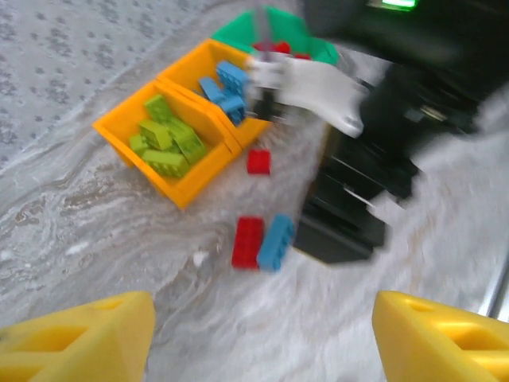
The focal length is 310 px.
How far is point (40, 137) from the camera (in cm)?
56.7
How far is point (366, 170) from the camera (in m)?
0.189
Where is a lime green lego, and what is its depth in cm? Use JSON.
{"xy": [156, 134], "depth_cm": 45.4}
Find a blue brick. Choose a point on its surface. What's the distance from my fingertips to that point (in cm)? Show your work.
Where the fingertips would meet: pixel (262, 308), depth ≈ 9.3 cm
Blue brick: pixel (278, 239), depth ≈ 36.2 cm
Forward = object depth - fingertip depth = 36.2 - 9.3 = 26.9 cm
Right of the fingertips ≈ 2.2 cm
Down from the fingertips ≈ 2.0 cm
Straight-line distance = √(forward² + right² + down²) = √(26.9² + 2.2² + 2.0²) = 27.1 cm
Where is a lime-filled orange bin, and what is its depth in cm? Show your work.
Location: (117, 126)
Edge pixels: (137, 167), (202, 103)
Span in pixels = √((202 - 137)² + (167 - 103)²) = 91 px
Physical span ≈ 12.5 cm
Depth = focal length · physical span / span in pixels = 310 · 12.5 / 91 = 42.6 cm
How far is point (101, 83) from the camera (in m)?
0.636
